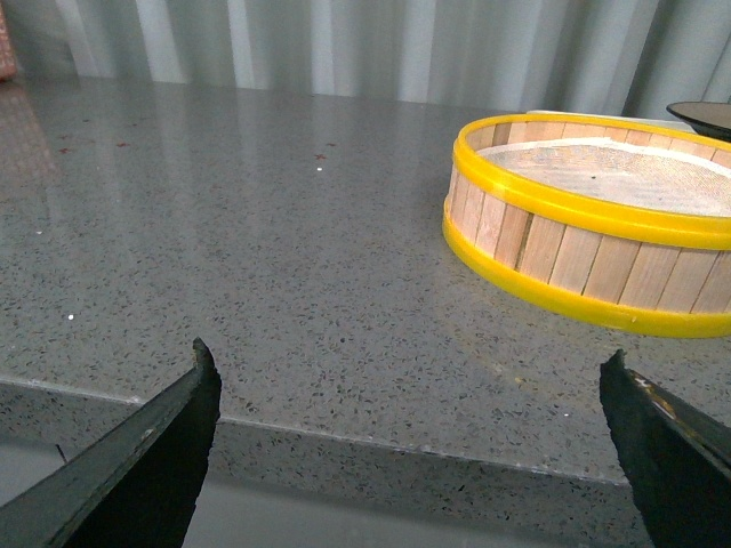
the point at x=427, y=238 camera range ... 0.324 meters
the basket at x=588, y=224 camera range ... 0.221 meters
the point at x=186, y=136 camera range ... 0.521 meters
the point at x=366, y=441 camera range ... 0.174 meters
the point at x=238, y=87 camera range ... 0.792 meters
the point at x=73, y=122 camera range ... 0.553 meters
